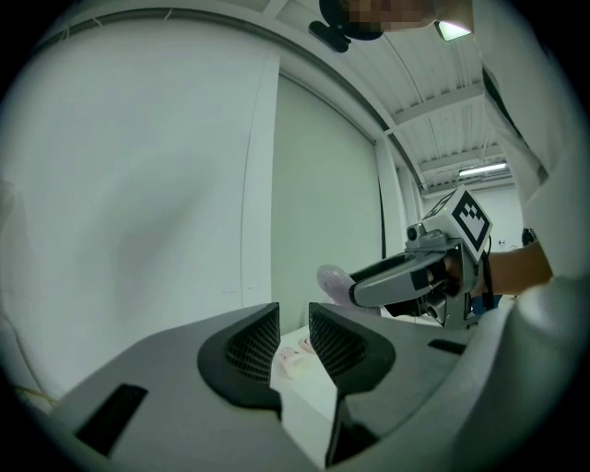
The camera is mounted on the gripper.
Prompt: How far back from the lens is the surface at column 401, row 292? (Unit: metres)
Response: 0.108 m

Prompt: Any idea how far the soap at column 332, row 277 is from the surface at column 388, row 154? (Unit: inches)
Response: 84.9 in

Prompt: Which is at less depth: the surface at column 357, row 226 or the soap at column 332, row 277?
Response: the soap at column 332, row 277

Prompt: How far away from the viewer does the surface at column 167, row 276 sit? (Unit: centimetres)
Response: 27.1 cm

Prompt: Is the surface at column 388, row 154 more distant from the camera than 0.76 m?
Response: yes

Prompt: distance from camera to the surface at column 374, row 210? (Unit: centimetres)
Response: 136.9 cm

